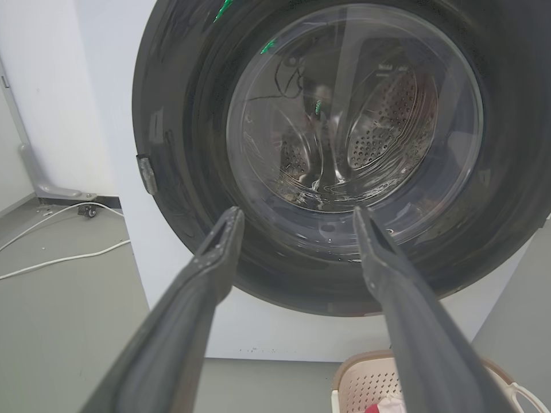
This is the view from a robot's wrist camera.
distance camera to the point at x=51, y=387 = 58.5 cm
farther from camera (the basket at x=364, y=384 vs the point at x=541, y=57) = the basket at x=364, y=384
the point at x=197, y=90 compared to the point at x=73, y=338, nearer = the point at x=197, y=90
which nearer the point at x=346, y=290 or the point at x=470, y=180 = the point at x=470, y=180
